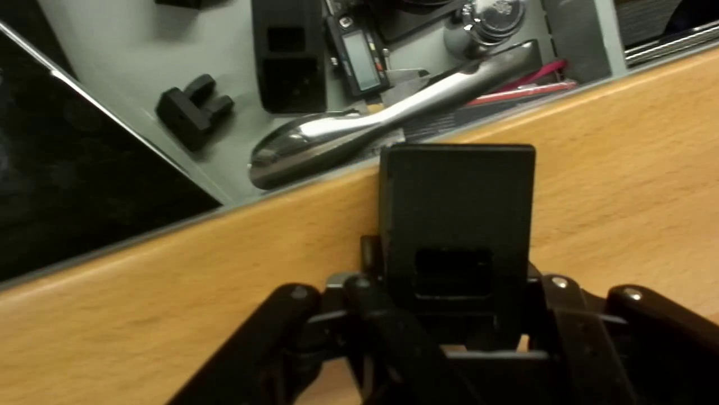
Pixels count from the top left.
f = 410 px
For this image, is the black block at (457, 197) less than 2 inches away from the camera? No.
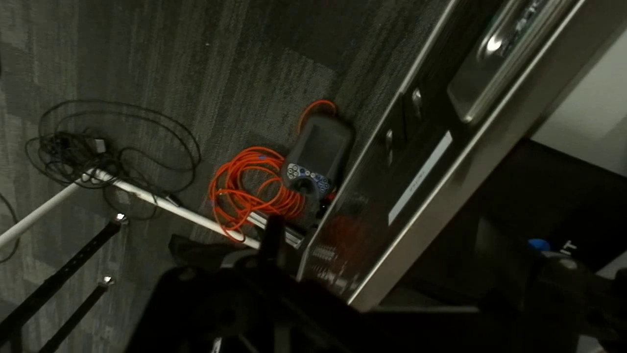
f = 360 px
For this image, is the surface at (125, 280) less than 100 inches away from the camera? Yes.
